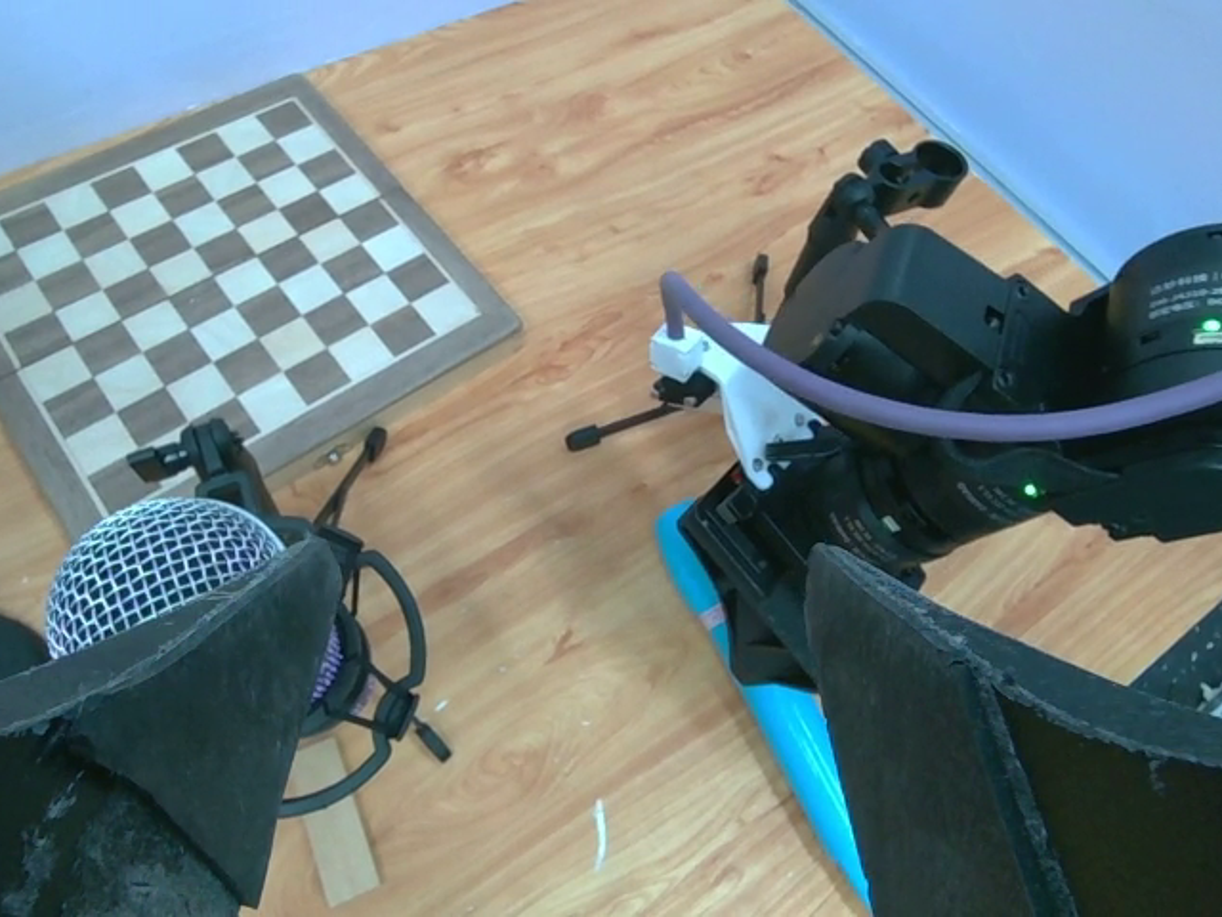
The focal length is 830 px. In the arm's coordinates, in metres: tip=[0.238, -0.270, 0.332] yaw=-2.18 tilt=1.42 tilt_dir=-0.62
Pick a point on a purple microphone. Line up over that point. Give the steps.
Purple microphone: pixel (161, 564)
Spot straight below the gripper: (519, 809)
Gap right in the image ≈ -0.081 m
Gap up in the image ≈ 0.007 m
Image right, in the arm's axes = (cos(yaw), sin(yaw)) = (cos(-2.18), sin(-2.18)) = (-0.572, -0.820)
Image up, in the arm's axes = (-sin(yaw), cos(yaw)) = (0.820, -0.572)
Move = gap right × image right + gap up × image up = -0.081 × (-0.572, -0.820) + 0.007 × (0.820, -0.572) = (0.052, 0.062) m
New position = tip + move = (0.238, -0.270) + (0.052, 0.062) = (0.290, -0.208) m
Distance to move = √(0.052² + 0.062²) = 0.081 m
Lined up already (within 0.02 m)? 0.081 ≥ 0.02, so no
